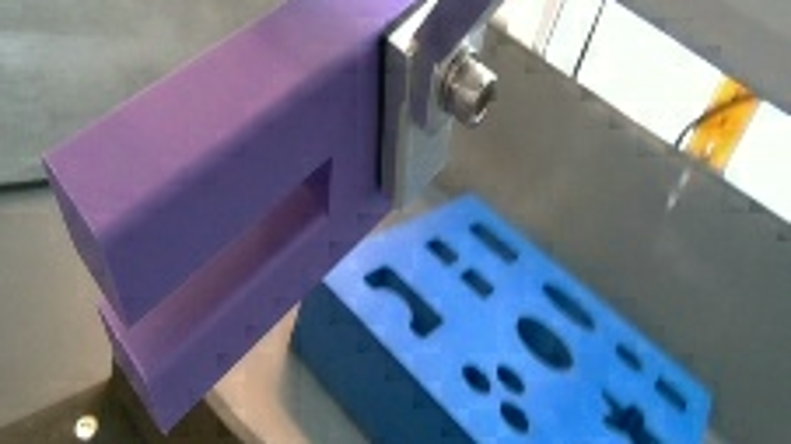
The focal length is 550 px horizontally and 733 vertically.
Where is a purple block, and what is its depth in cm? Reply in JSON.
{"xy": [204, 204], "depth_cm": 10.4}
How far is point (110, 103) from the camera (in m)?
0.420
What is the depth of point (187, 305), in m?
0.123
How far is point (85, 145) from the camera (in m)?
0.100
